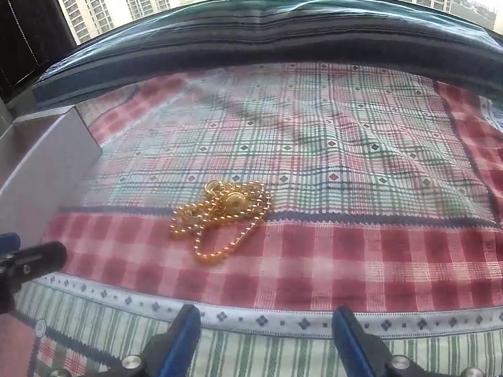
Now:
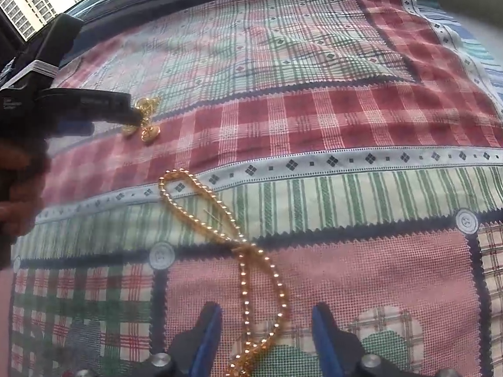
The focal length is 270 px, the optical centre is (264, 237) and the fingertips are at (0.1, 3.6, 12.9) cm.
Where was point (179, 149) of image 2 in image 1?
[262, 271]
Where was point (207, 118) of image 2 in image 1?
[297, 239]
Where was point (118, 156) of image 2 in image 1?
[181, 251]
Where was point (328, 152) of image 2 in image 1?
[419, 314]
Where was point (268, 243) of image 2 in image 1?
out of view
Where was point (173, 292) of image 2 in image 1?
out of view
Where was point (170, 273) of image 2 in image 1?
out of view
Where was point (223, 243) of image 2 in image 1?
out of view
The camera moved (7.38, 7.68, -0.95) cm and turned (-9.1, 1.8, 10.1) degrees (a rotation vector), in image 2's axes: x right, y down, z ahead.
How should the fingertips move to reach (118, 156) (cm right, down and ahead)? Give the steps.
Match in image 1: (181, 251)
Lens distortion: too large to triangulate
Estimated depth ≈ 25.1 cm
Right of the camera ≈ -15.8 cm
Down from the camera ≈ -8.7 cm
From the fingertips = (right, down, depth) - fingertips = (-15.8, -8.7, 25.1) - (0.1, 3.6, 12.9) = (-15.9, -12.3, 12.2) cm
Between the fingers? no
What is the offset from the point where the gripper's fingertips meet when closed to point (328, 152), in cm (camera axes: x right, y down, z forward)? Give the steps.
Match in image 1: (419, 314)
Lens distortion: too large to triangulate
Estimated depth ≈ 20.1 cm
Right of the camera ≈ 5.0 cm
Down from the camera ≈ -6.7 cm
From the fingertips = (right, down, depth) - fingertips = (5.0, -6.7, 20.1) - (0.1, 3.6, 12.9) = (4.9, -10.3, 7.2) cm
Between the fingers? no
